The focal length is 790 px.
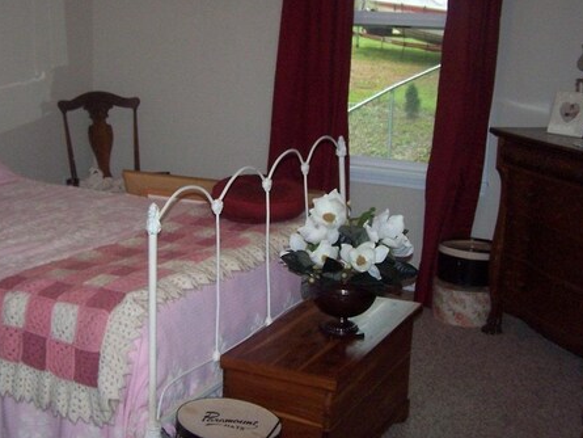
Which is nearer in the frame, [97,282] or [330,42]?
[97,282]

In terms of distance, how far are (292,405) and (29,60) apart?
296 centimetres

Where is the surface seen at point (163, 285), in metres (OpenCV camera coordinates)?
(-0.37, 0.19, 2.27)

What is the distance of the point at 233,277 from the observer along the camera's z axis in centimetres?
255

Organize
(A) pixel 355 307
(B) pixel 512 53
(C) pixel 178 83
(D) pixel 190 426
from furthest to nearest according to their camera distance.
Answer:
(C) pixel 178 83
(B) pixel 512 53
(A) pixel 355 307
(D) pixel 190 426

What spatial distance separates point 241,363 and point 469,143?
7.23ft

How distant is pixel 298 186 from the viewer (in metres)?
3.19

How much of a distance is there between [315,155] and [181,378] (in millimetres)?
2241

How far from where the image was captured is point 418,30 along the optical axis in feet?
14.2

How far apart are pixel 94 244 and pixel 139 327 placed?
30.9 inches

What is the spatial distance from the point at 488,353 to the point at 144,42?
276cm

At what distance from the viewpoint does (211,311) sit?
2416 millimetres

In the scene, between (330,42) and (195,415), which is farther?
(330,42)

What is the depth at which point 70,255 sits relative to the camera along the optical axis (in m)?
2.62

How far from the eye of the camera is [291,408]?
2.28 metres

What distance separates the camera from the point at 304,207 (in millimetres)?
3182

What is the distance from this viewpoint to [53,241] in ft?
9.11

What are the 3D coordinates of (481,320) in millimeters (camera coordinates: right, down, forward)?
(931, 498, 3930)

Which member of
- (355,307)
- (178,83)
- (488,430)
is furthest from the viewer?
(178,83)

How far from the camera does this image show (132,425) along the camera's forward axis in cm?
213

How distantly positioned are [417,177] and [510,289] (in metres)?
0.88

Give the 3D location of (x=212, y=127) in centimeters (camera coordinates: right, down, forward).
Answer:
(-48, -55, 476)

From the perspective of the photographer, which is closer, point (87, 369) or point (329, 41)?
point (87, 369)
